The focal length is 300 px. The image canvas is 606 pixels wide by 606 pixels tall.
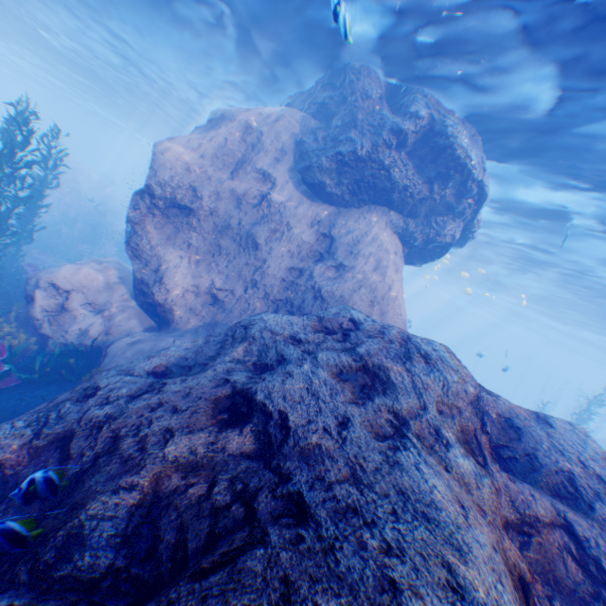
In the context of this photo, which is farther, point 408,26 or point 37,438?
point 408,26

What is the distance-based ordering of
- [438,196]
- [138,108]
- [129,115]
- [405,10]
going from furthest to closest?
[129,115] → [138,108] → [438,196] → [405,10]

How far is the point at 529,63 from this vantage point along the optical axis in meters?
7.50

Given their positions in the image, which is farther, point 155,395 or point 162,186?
point 162,186

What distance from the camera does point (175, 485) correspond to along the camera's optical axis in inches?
124

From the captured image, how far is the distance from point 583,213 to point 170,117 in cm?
3108

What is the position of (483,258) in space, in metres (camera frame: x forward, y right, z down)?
(24.91, 14.83, -3.62)

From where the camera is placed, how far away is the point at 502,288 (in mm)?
31766

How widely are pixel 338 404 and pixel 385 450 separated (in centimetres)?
83

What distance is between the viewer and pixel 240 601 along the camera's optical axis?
189cm

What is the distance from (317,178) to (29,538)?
32.3ft

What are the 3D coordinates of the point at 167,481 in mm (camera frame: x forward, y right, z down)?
(3199, -1435, 1885)

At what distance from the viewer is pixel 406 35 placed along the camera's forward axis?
8.33 m

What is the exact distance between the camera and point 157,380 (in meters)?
5.12

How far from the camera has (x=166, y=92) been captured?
21703mm

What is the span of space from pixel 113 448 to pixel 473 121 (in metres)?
13.1

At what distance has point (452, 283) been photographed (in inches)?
1700

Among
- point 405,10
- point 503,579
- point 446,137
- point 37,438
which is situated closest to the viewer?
point 503,579

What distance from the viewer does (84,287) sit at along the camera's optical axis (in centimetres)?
845

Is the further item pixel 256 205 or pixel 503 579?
pixel 256 205

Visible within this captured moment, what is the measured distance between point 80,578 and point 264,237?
8349 mm

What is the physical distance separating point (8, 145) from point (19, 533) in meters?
9.80

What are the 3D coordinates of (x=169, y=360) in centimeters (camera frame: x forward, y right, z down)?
(576, -255, 109)
